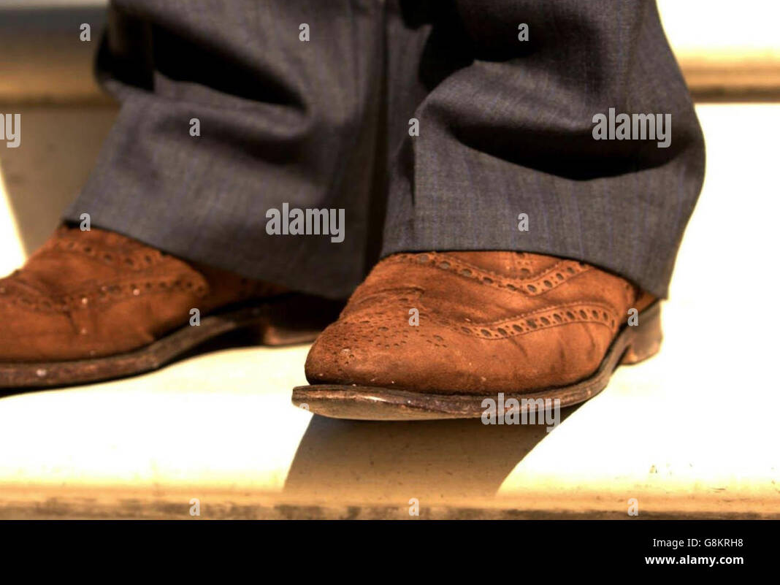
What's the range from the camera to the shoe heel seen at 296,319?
94.9 centimetres
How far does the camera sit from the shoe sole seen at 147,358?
88.1 centimetres
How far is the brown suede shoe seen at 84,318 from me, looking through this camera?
85.6 centimetres
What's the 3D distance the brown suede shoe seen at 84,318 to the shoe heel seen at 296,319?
15.3 centimetres
